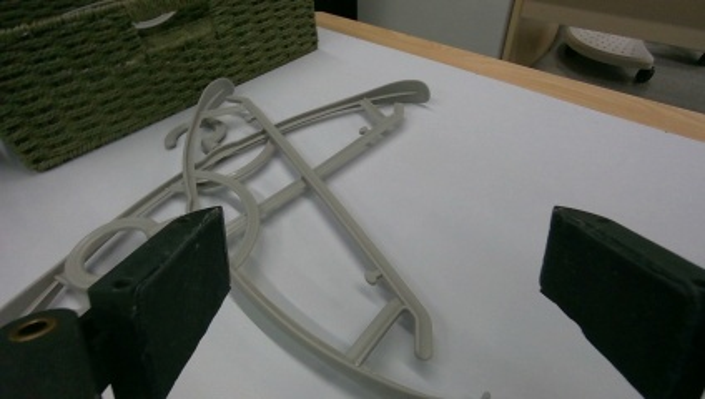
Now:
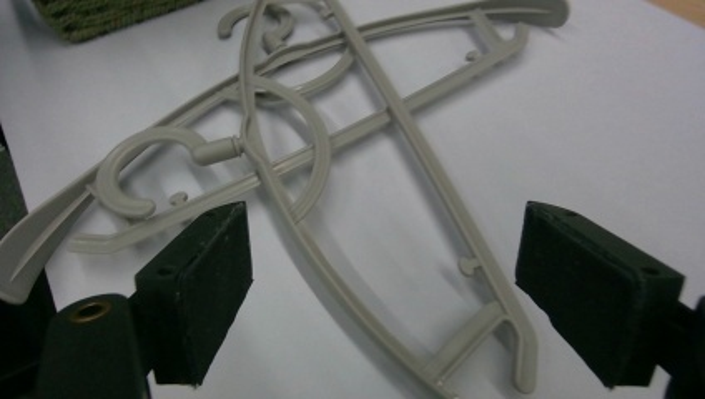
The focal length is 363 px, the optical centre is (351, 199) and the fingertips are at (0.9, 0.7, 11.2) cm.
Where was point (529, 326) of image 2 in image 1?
[423, 309]
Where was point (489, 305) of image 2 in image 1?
[391, 301]
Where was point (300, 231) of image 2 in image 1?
[238, 275]
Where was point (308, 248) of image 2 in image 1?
[245, 286]
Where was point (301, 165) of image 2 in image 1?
[237, 230]
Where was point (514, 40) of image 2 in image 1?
[394, 115]
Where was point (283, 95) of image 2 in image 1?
[220, 181]
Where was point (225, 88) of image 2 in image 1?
[172, 184]
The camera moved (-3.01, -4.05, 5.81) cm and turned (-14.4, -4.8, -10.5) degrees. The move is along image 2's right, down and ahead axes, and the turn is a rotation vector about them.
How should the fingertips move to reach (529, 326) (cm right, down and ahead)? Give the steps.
Match in image 1: (423, 309)
Lens distortion: small
With the camera's turn undone = (423, 309) rotated by (14.4, 4.8, 10.5) degrees = (438, 230)
Parallax in y = 230 − 326 = -96 px
Pixels from centre = 230 − 199 = 31 px
Depth = (focal length × move down − pixels from centre × move ahead) / parallax = (363 × (-4.05) − 31 × 5.81) / (-96) = (-1470.15 − 180.11) / (-96) = -1650.26 / (-96) = 17.2 cm
Right of the camera = (x − centre x) × depth / focal length = (529 − 351) × 17.2 / 363 = 8.4 cm
Down from the camera = (y − centre y) × depth / focal length = (326 − 199) × 17.2 / 363 = 6.0 cm
Offset = (right, down, depth) − fingertips = (8.4, 6.0, 17.2) − (0.9, 0.7, 11.2) = (7.5, 5.3, 6.0) cm
If I closed now, would that point be between the fingertips? no
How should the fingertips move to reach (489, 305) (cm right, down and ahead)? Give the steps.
Match in image 1: (391, 301)
Lens distortion: small
With the camera's turn undone = (391, 301) rotated by (14.4, 4.8, 10.5) degrees = (409, 216)
Parallax in y = 216 − 305 = -89 px
Pixels from centre = 216 − 199 = 17 px
Depth = (focal length × move down − pixels from centre × move ahead) / parallax = (363 × (-4.05) − 17 × 5.81) / (-89) = (-1470.15 − 98.77) / (-89) = -1568.92 / (-89) = 17.6 cm
Right of the camera = (x − centre x) × depth / focal length = (489 − 351) × 17.6 / 363 = 6.7 cm
Down from the camera = (y − centre y) × depth / focal length = (305 − 199) × 17.6 / 363 = 5.1 cm
Offset = (right, down, depth) − fingertips = (6.7, 5.1, 17.6) − (0.9, 0.7, 11.2) = (5.8, 4.4, 6.4) cm
If I closed now, would that point be between the fingertips? no
